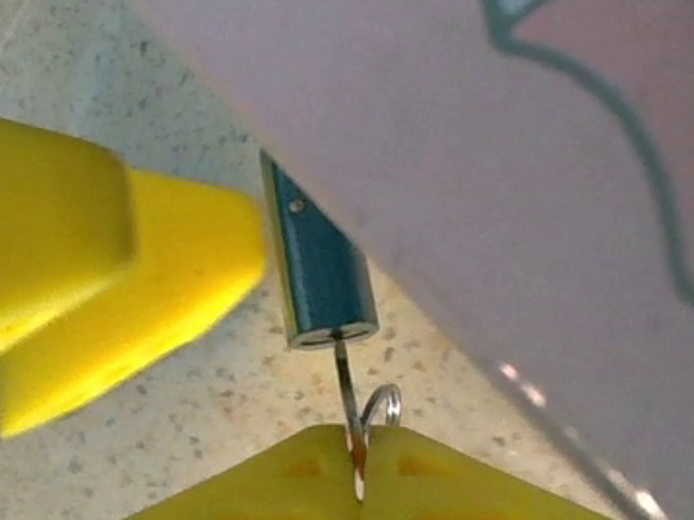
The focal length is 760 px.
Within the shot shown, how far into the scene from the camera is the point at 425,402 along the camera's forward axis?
13.5 centimetres

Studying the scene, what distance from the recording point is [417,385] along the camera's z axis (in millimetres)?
136

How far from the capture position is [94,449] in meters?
0.223

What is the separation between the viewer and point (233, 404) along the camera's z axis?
17.5cm

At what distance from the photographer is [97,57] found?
22.7 cm

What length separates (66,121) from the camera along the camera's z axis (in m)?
0.242

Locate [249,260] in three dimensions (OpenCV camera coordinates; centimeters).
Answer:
(-1.7, 0.0, 13.3)

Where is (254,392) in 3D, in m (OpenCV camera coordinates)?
(-0.020, 0.029, 0.169)

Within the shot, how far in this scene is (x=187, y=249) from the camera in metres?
0.133

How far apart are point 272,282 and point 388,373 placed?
3.8cm

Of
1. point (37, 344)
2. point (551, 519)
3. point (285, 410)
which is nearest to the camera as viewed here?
point (551, 519)

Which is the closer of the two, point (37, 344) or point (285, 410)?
point (37, 344)

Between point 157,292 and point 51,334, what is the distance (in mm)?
22

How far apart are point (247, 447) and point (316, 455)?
0.090m

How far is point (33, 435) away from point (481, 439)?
0.592 ft

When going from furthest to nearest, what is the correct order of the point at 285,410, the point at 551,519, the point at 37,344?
the point at 285,410 → the point at 37,344 → the point at 551,519

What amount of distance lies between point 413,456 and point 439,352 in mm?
49

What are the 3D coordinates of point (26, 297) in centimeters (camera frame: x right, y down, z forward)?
(-3.2, 0.4, 7.6)

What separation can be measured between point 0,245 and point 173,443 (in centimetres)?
12.6

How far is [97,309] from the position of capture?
13.7 cm

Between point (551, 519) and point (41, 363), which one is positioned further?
point (41, 363)

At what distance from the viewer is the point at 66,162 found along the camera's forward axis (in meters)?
0.080

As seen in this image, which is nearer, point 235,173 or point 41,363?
point 41,363
